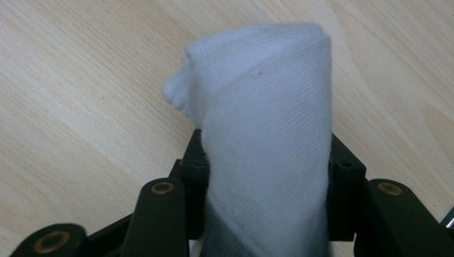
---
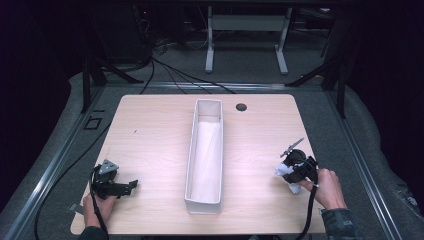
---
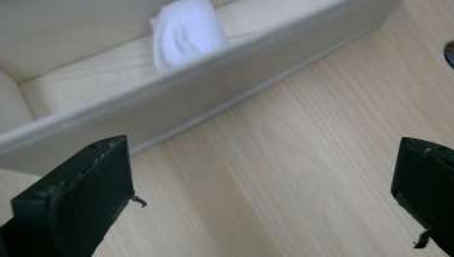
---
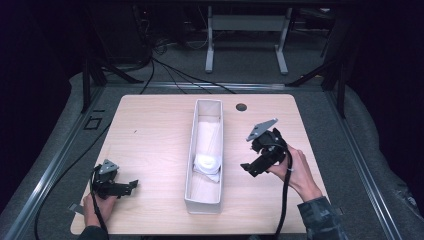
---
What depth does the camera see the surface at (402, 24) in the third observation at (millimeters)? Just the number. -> 328
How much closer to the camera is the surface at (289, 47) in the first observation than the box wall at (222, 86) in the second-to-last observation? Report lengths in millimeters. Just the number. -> 140
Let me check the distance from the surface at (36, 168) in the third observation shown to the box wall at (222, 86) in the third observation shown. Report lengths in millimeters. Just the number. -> 143
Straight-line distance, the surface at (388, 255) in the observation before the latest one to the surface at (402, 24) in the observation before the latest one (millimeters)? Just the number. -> 273
